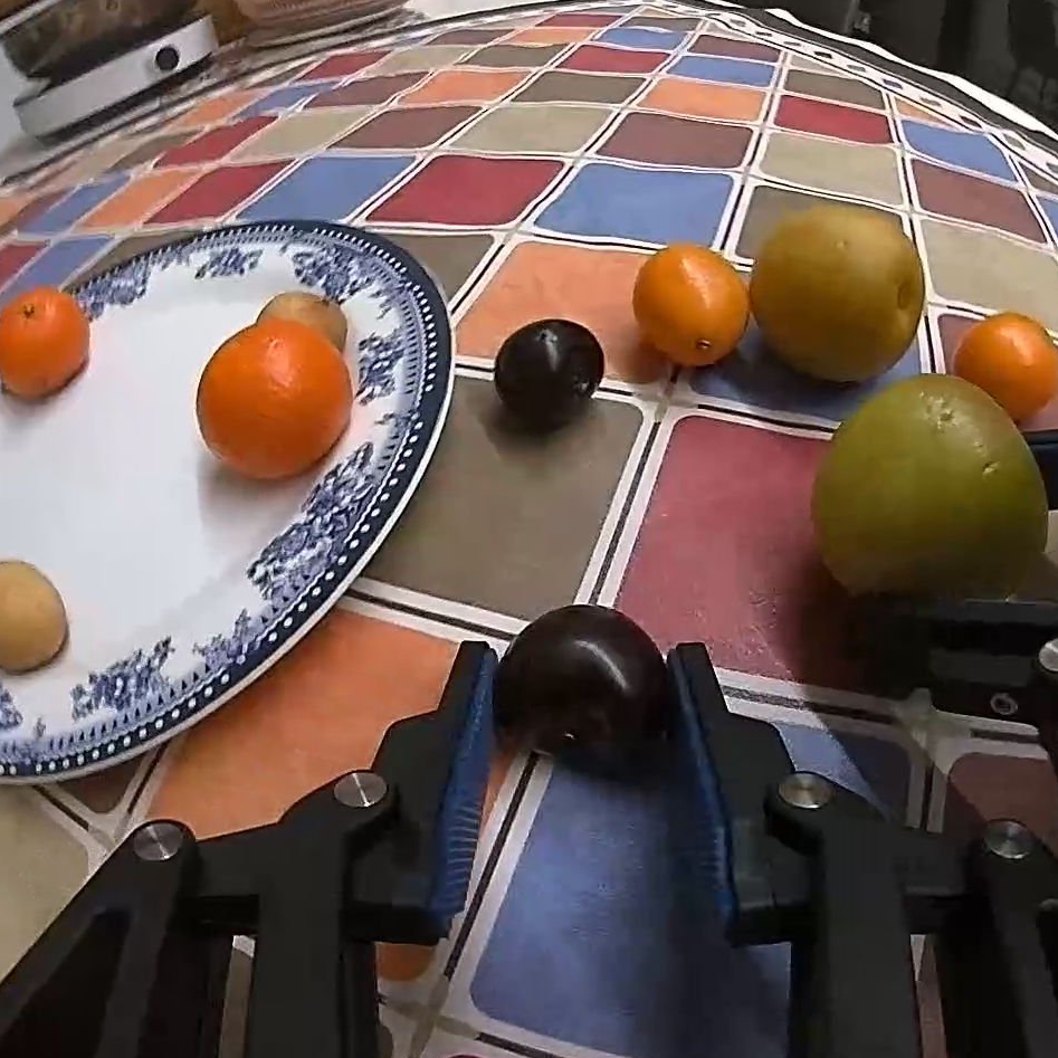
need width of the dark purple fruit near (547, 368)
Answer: approx. 2.8 cm
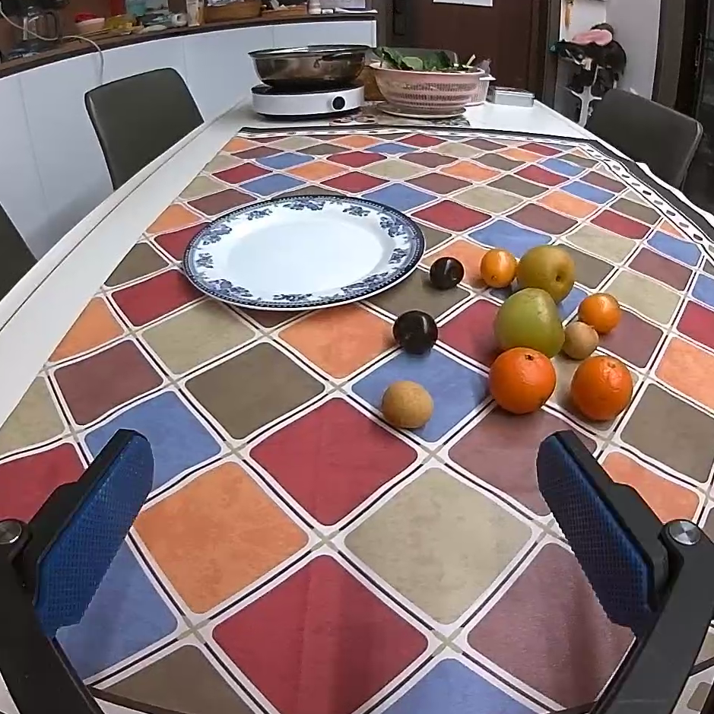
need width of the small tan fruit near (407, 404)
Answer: approx. 2.9 cm
